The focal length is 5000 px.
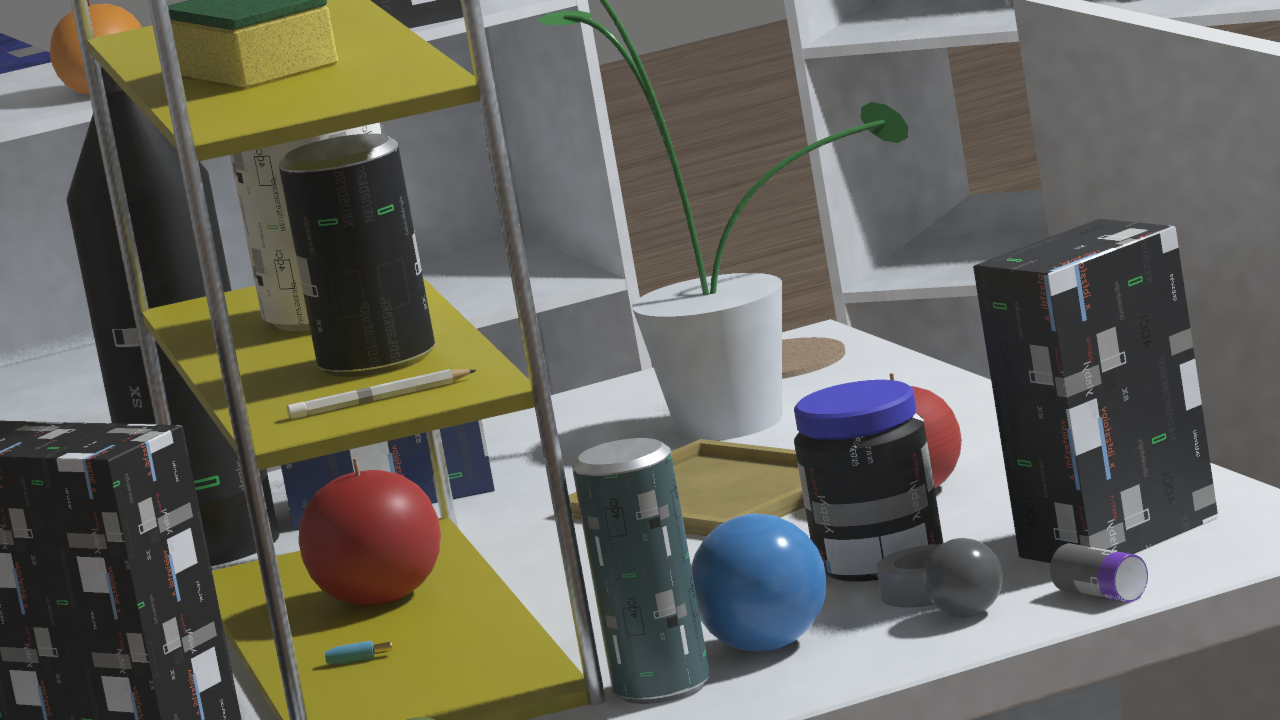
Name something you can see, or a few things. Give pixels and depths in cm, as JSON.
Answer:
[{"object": "ball", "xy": [758, 582], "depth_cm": 266.7}, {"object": "pencil", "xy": [375, 393], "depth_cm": 266.5}]

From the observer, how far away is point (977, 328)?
451.2 centimetres

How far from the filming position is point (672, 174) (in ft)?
22.595

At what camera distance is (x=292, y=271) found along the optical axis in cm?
283.6

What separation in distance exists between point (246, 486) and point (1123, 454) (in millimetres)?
495

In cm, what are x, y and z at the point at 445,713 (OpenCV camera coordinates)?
(-10.4, 18.9, 267.1)

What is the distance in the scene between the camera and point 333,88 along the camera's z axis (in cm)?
264.9

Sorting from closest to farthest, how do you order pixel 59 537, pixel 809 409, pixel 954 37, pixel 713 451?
pixel 59 537, pixel 809 409, pixel 713 451, pixel 954 37

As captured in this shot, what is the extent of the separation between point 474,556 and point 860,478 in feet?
0.938

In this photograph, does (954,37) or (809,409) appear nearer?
(809,409)

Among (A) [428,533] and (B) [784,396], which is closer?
(A) [428,533]

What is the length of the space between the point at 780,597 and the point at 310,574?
33.9 cm

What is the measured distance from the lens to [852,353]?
3292mm

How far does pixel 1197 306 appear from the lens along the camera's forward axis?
10.741ft

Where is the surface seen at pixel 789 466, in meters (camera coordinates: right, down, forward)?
(0.091, 0.065, 3.043)

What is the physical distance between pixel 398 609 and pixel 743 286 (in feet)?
1.298

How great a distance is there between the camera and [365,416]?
264.0 centimetres

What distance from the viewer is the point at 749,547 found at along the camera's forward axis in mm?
2673
